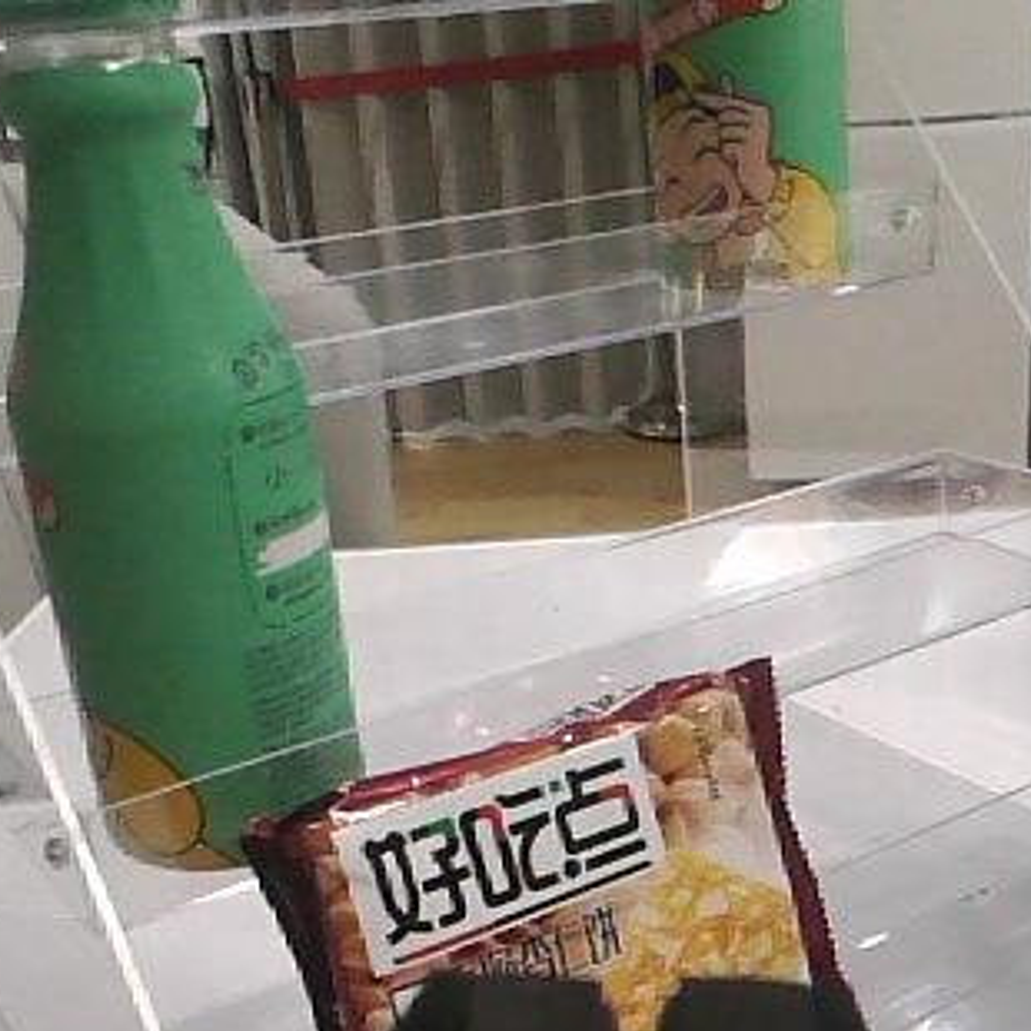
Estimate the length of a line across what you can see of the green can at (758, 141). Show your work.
True size ≈ 6.2 cm
Endpoints: (653, 141), (846, 141)
Apparent size = 846 - 653 = 193 px
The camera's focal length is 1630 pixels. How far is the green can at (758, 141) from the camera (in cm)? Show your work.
Distance from the camera = focal length * true size / apparent size = 1630 * 6.2 / 193 = 52.4 cm
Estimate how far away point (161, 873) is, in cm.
38.8
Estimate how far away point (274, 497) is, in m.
0.366
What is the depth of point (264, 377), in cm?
36.0
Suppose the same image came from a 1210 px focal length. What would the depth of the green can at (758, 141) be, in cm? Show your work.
Distance from the camera = focal length * true size / apparent size = 1210 * 6.2 / 193 = 38.9 cm
